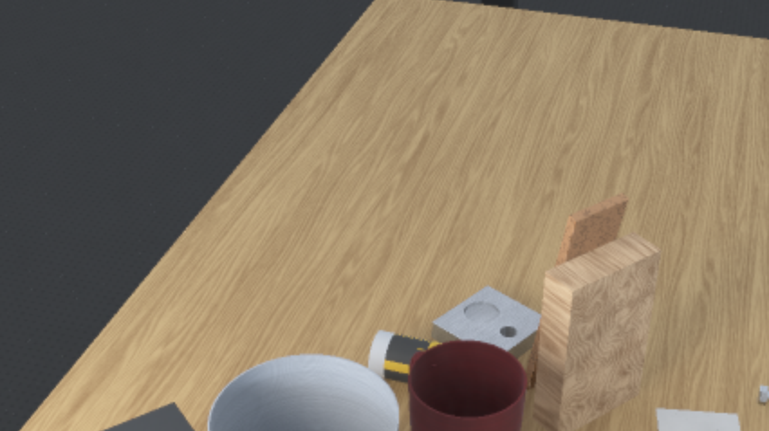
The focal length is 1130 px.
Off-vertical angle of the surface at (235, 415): 0 degrees
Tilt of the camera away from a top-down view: 57 degrees
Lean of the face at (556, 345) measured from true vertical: 0 degrees
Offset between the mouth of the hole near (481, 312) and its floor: 4 millimeters
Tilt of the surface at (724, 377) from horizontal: 0 degrees
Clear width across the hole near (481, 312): 35 millimeters
